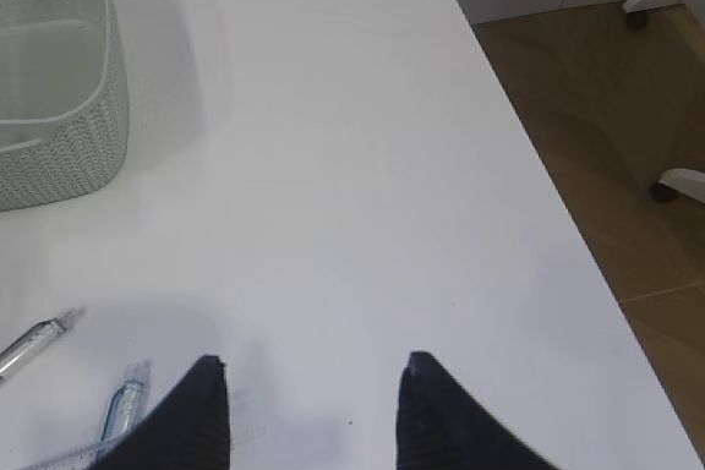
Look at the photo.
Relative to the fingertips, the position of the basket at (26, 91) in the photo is higher.
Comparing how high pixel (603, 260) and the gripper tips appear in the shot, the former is higher.
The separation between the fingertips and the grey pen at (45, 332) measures 29 cm.
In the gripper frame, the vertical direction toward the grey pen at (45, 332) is down.
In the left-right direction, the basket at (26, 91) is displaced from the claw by 21 cm to the left.
